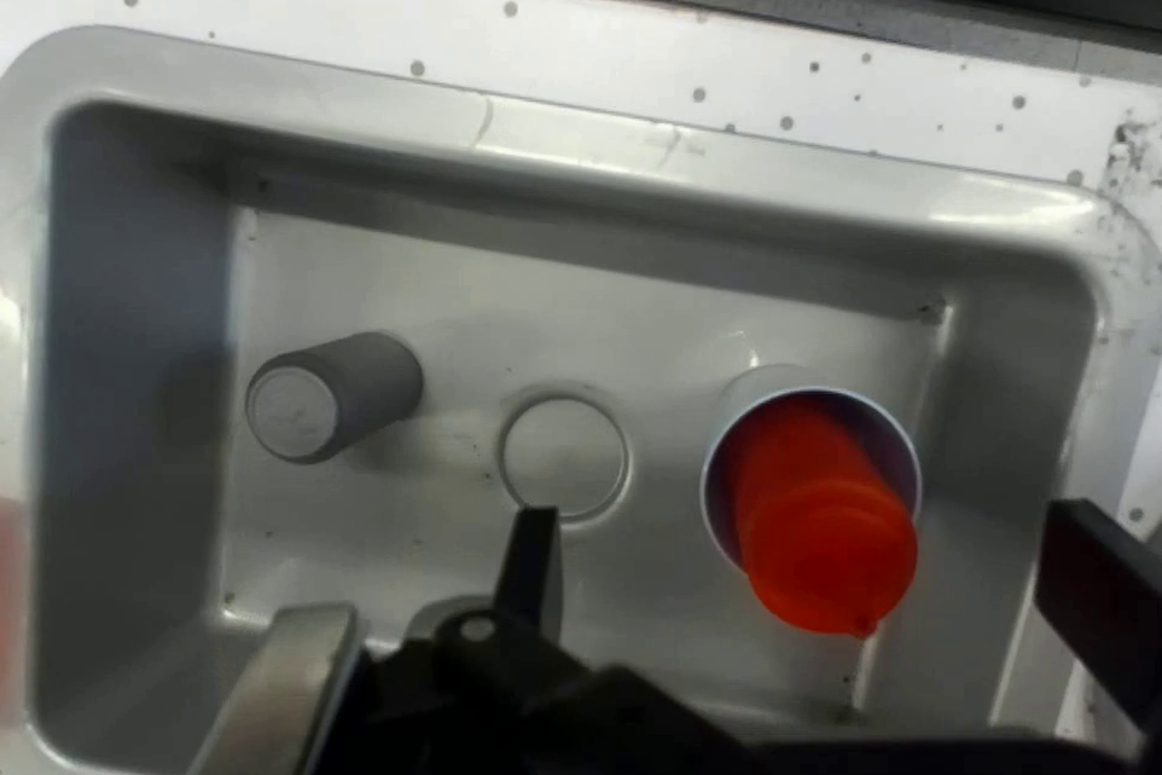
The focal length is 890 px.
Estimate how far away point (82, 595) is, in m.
0.229
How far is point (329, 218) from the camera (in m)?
0.261
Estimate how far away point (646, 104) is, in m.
0.184
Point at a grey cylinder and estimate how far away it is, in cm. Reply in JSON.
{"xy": [341, 388], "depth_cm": 21.7}
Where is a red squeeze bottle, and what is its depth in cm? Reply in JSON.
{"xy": [824, 524], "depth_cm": 16.9}
